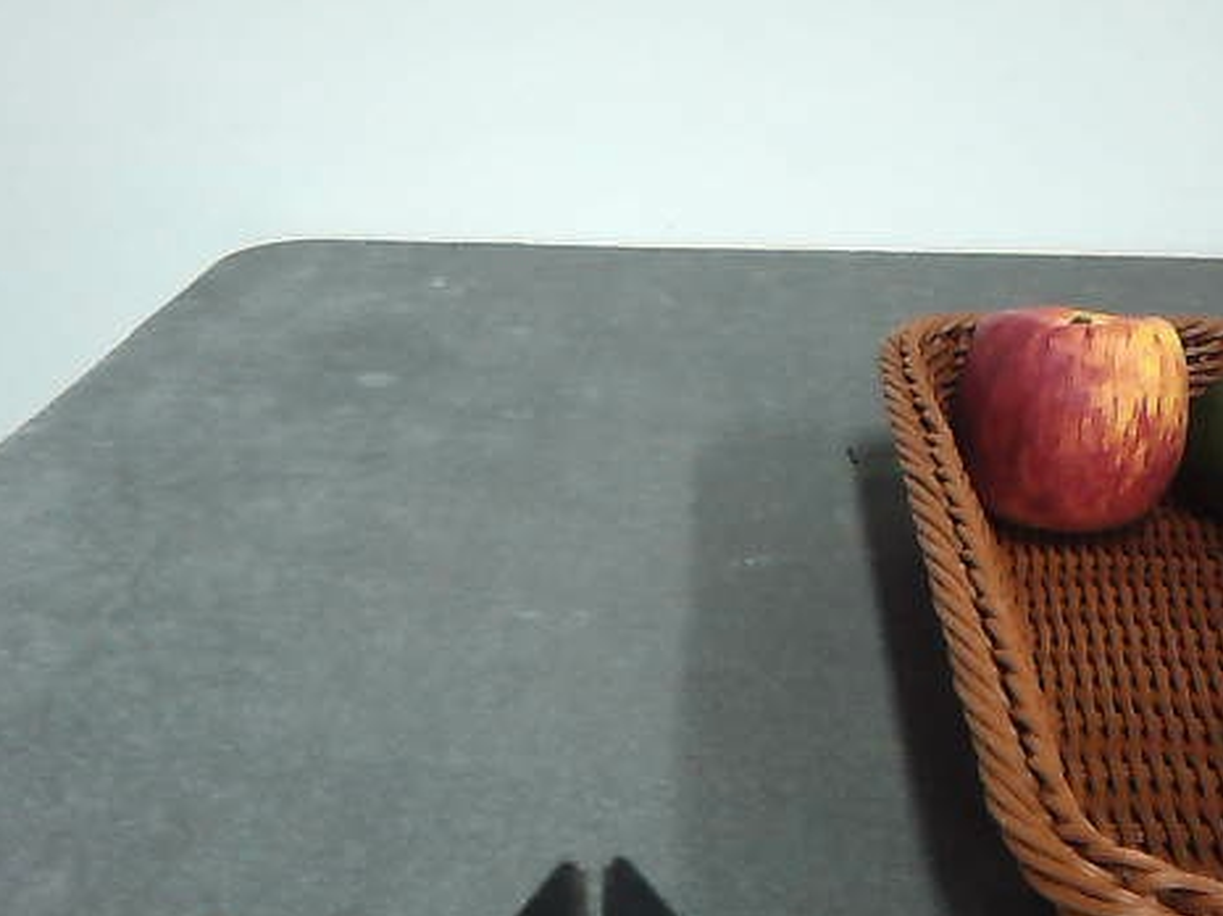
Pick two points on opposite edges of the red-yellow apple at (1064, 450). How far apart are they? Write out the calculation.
Actual span ≈ 6.7 cm
Opposite edges: (1055, 530), (1080, 310)
Span in pixels = sqrt((1080 - 1055)^2 + (530 - 310)^2) = 221 px
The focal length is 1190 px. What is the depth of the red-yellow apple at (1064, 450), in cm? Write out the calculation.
Distance from the camera = focal length * actual span / span in pixels = 1190 * 6.7 / 221 = 36.1 cm
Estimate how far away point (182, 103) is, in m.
0.680
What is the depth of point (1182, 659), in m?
0.335
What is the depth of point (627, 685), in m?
0.344
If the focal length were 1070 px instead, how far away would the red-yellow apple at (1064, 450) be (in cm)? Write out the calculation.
Distance from the camera = focal length * actual span / span in pixels = 1070 * 6.7 / 221 = 32.4 cm
